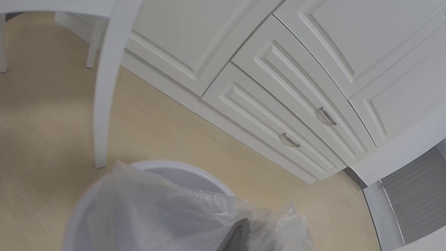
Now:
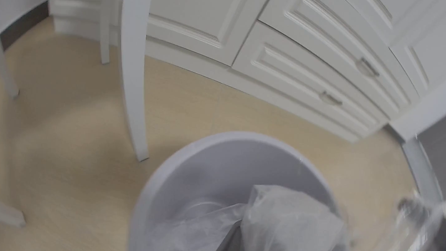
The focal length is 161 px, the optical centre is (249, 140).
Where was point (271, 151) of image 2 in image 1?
[202, 181]
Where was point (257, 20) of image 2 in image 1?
[229, 61]
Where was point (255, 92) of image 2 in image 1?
[220, 124]
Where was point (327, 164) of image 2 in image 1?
[279, 201]
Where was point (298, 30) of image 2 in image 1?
[265, 76]
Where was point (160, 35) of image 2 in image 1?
[144, 55]
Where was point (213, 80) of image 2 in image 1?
[183, 106]
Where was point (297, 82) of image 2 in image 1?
[259, 122]
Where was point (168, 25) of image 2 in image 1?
[152, 48]
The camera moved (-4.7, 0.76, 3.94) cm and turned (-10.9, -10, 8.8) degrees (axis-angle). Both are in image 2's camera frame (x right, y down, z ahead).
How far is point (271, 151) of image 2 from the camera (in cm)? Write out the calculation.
Match in image 1: (202, 181)
Lens distortion: small
With the camera's turn undone = (202, 181) rotated by (10.9, 10, -8.8) degrees = (236, 153)
Shift in x = 236 - 271 = -35 px
Pixels from centre = 236 - 249 = -13 px
Depth = (focal length × move right - pixels from centre × move ahead) / shift = (161 × (-4.7) - (-13) × 3.94) / (-35) = (-756.7 - (-51.22)) / (-35) = -705.48 / (-35) = 20.2 cm
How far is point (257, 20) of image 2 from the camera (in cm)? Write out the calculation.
Match in image 1: (229, 61)
Lens distortion: too large to triangulate
Depth by eye ≈ 37.9 cm
